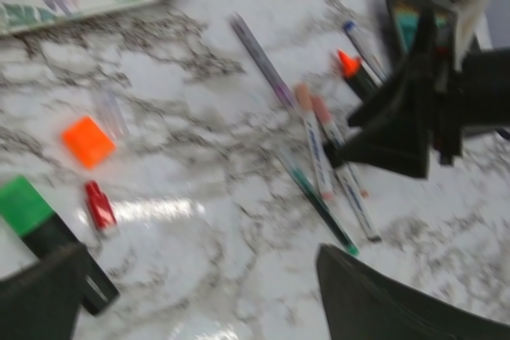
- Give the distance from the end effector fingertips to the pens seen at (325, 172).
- 29.5 centimetres.
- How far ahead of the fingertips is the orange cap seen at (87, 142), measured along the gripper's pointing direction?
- 13.7 centimetres.
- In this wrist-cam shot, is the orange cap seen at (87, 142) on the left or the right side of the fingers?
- Left.
